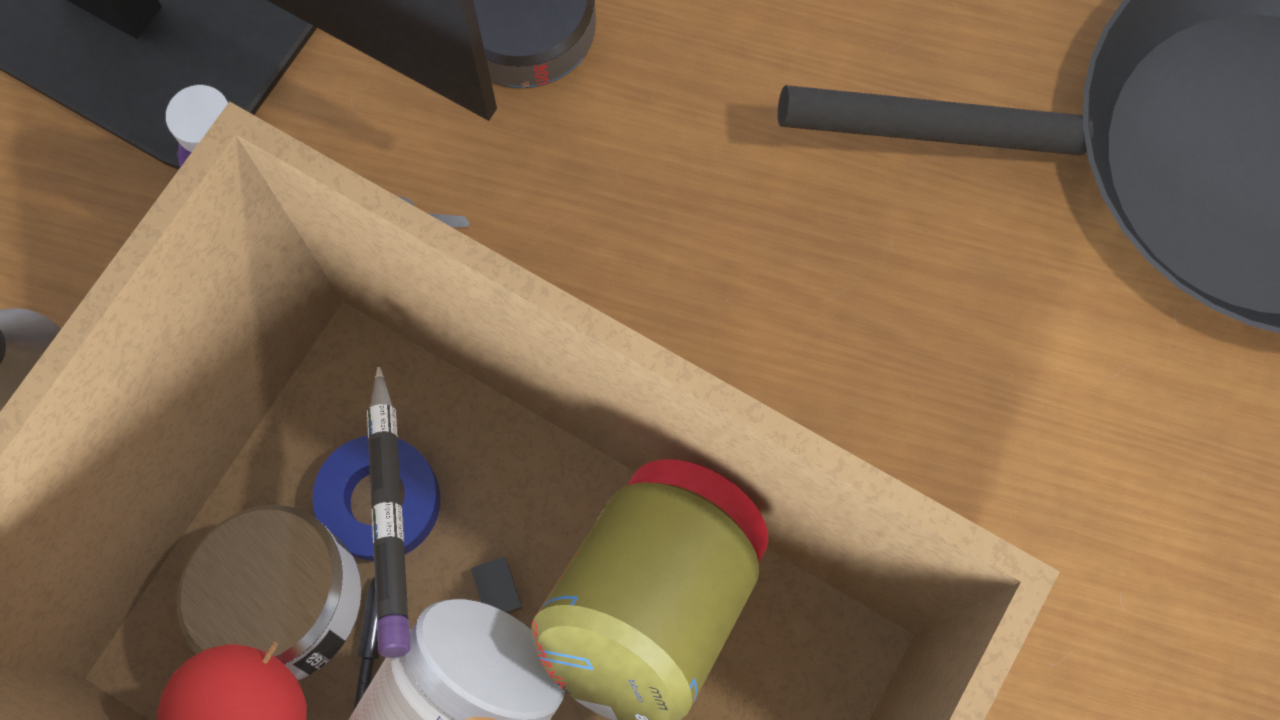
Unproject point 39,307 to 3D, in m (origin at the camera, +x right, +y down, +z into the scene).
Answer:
(-0.335, -0.029, 0.794)

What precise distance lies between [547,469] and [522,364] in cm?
10.5

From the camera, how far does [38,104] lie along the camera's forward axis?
32.62 inches

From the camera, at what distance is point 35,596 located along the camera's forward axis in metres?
0.635

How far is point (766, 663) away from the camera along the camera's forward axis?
736 millimetres

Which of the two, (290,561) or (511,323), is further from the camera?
(290,561)

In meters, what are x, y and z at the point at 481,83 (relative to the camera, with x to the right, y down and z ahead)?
(-0.075, -0.131, 0.675)

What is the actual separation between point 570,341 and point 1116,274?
14.47 inches

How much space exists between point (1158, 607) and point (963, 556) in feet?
0.841

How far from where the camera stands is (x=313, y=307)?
2.482ft

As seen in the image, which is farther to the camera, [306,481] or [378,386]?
[306,481]

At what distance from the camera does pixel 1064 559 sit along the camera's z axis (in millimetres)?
754

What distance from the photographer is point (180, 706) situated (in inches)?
24.34

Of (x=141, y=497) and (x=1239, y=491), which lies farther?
(x=1239, y=491)

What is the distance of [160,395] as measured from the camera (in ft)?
2.115

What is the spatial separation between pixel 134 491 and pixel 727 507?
282 millimetres

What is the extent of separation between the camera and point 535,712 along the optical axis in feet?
1.963
